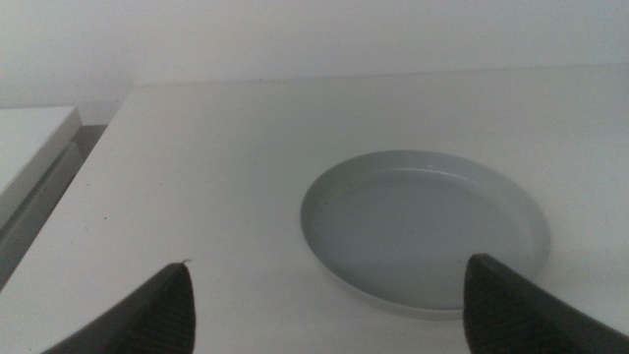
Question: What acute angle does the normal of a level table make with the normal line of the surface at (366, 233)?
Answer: 0 deg

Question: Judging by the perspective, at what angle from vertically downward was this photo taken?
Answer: 56 deg

